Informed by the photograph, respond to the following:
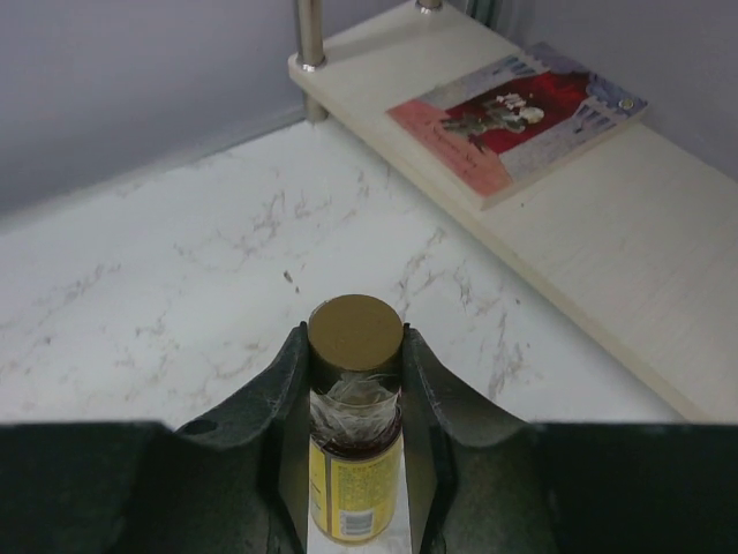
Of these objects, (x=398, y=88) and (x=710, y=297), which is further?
(x=398, y=88)

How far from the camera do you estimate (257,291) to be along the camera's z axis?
39.3 cm

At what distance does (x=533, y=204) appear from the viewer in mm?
352

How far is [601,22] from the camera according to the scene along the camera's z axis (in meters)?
0.440

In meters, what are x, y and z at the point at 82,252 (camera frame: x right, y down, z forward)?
(-0.264, -0.024, 0.414)

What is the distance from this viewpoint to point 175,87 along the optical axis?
1.535 feet

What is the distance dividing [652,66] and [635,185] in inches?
5.41

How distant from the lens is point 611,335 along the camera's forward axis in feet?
0.983

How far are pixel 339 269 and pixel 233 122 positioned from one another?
10.15 inches

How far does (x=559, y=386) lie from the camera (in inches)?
13.86

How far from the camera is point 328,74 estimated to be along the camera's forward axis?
0.429 m

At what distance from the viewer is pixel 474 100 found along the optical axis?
40.4cm

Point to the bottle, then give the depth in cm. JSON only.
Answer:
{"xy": [351, 489], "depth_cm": 16.0}

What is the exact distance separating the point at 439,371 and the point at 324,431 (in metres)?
0.057

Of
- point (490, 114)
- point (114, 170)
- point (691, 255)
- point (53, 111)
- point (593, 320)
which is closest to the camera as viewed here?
point (593, 320)

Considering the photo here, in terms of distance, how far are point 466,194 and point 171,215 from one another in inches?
10.97

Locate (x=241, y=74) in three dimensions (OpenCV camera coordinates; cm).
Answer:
(-13.8, -22.3, 49.2)

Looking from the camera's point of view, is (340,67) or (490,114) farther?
(340,67)
